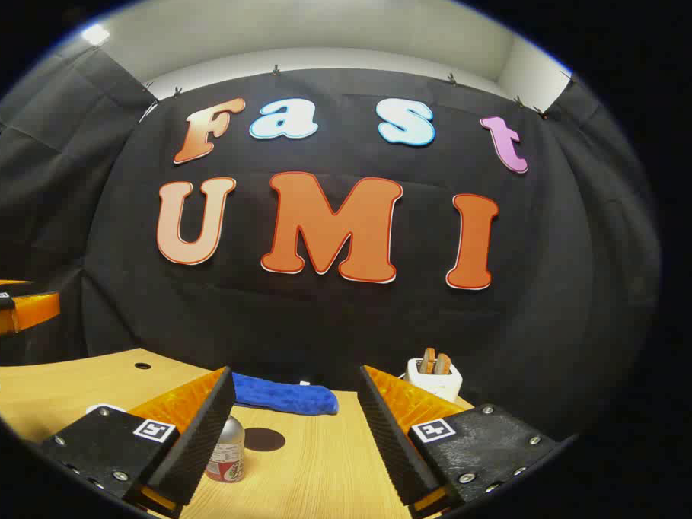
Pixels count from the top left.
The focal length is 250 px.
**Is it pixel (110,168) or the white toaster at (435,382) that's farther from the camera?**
Pixel (110,168).

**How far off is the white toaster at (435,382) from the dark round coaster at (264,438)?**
They're about 36.3 cm apart.

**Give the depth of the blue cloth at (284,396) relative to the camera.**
It's roughly 50.9 cm from the lens.

